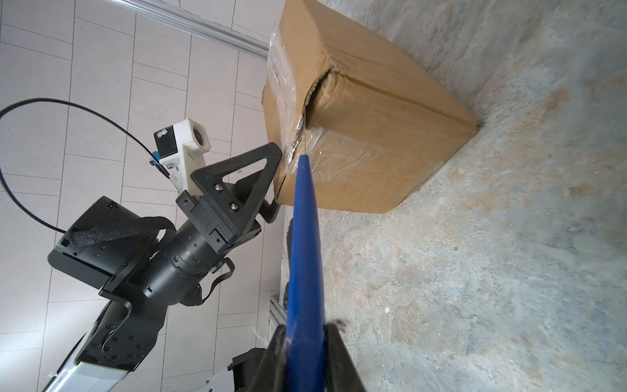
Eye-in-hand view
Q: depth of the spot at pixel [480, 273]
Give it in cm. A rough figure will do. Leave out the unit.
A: 19
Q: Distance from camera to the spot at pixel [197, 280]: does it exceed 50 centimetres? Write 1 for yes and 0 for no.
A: 0
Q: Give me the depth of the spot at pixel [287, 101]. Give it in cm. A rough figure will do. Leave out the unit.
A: 18
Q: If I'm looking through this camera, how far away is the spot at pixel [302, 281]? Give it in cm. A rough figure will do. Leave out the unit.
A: 8
